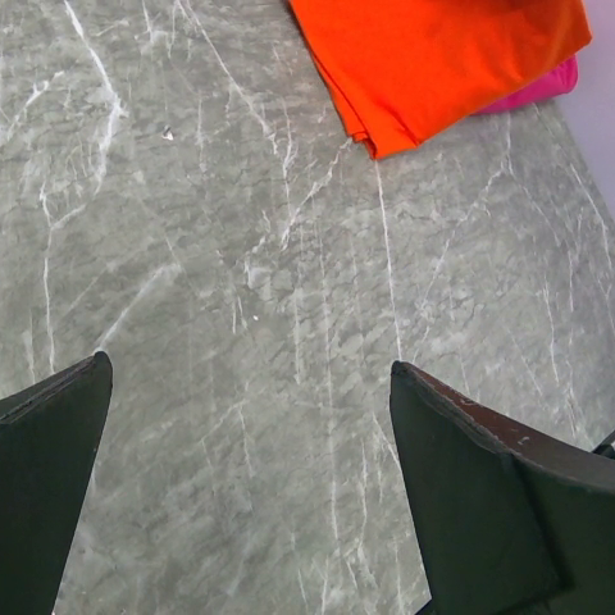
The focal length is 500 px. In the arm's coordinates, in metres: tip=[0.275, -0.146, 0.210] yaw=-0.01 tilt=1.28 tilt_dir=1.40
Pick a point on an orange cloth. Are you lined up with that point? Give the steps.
Orange cloth: pixel (408, 67)
Spot straight below the gripper: (116, 435)
Error right in the image ≈ 0.225 m
Error up in the image ≈ 0.358 m
Image right, in the arm's axes = (cos(yaw), sin(yaw)) = (cos(-0.01), sin(-0.01)) = (1.000, -0.010)
Image up, in the arm's axes = (-sin(yaw), cos(yaw)) = (0.010, 1.000)
Move = error right × image right + error up × image up = 0.225 × (1.000, -0.010) + 0.358 × (0.010, 1.000) = (0.229, 0.356) m
New position = tip + move = (0.275, -0.146) + (0.229, 0.356) = (0.504, 0.210) m
Length of the move = √(0.229² + 0.356²) = 0.423 m
Lined up (within 0.02 m)? 0.423 ≥ 0.02, so no
